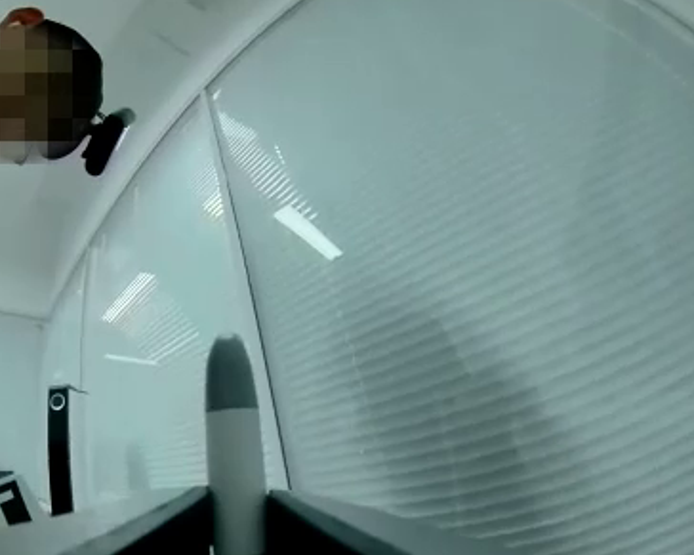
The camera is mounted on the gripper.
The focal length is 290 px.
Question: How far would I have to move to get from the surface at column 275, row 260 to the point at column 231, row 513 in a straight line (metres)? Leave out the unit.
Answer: 0.565

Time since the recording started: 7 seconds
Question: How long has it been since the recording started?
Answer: It has been 7 seconds since the recording started.

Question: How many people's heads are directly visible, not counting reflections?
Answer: one

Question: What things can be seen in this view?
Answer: glass panels, blinds, a person's head, a rounded grey and white object, a black upright object

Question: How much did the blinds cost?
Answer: I can't tell the price of the blinds from a photo.

